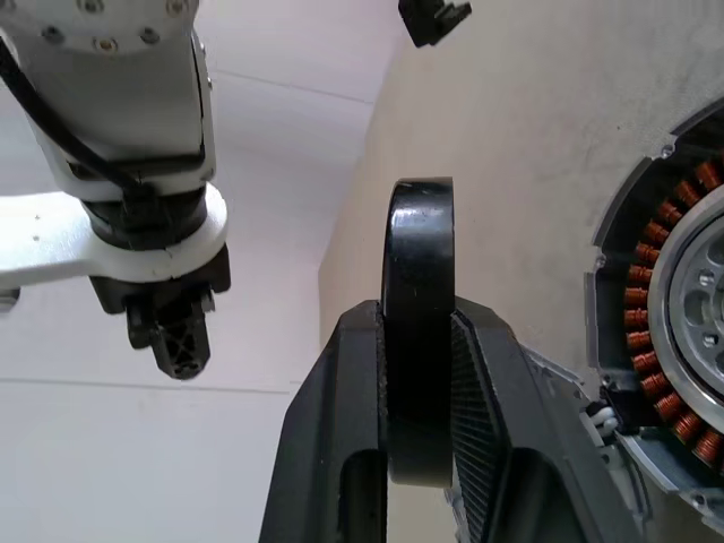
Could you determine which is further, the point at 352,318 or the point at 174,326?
the point at 174,326

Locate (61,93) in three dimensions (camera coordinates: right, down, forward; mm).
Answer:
(-95, -58, 138)

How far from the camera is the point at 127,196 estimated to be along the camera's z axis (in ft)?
0.566

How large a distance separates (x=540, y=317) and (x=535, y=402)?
0.185 meters

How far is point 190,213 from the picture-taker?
7.84 inches

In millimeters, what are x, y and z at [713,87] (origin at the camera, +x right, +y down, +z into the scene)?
(122, -65, 152)

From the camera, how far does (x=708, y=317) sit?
12.6 centimetres

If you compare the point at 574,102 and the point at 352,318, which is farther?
the point at 574,102

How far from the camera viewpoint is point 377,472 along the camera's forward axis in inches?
2.36

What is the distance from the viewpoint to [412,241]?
0.305ft

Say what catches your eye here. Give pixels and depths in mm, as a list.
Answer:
- rotor (417, 341): 86 mm
- housing (669, 341): 132 mm

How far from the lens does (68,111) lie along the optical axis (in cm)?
14.4

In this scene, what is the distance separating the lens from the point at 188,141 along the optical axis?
0.173 meters

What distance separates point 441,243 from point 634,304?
0.313ft

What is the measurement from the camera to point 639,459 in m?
0.136

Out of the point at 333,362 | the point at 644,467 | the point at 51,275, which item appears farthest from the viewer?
the point at 51,275

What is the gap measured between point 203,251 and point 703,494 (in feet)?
0.674
